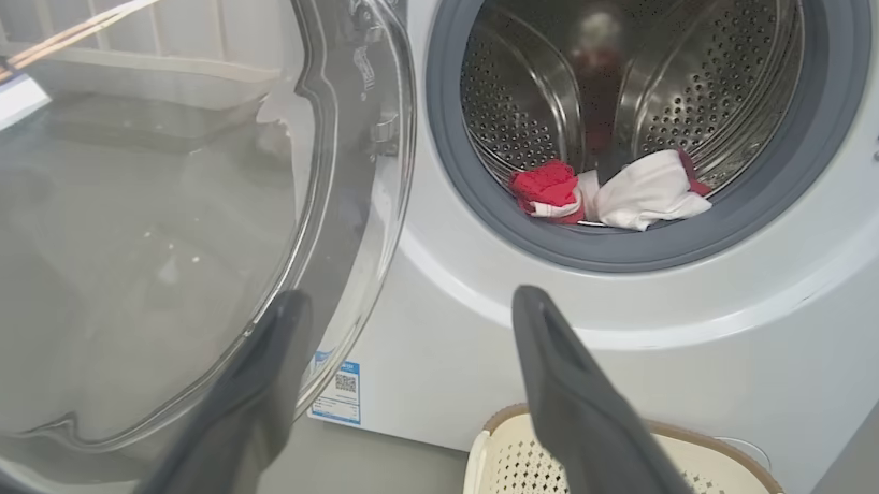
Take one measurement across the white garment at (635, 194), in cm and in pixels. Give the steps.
Physical span ≈ 10.8 cm
Endpoints: (585, 209), (688, 180)
Span in the image = sqrt((688 - 585)^2 + (209 - 180)^2) = 107 px
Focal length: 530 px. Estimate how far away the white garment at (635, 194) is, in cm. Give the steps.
Distance from the camera = focal length * physical span / span in the image = 530 * 10.8 / 107 = 53.5 cm
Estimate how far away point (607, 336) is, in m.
0.531
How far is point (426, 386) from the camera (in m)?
0.609
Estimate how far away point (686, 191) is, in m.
0.514
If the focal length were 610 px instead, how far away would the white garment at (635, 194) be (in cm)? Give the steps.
Distance from the camera = focal length * physical span / span in the image = 610 * 10.8 / 107 = 61.6 cm
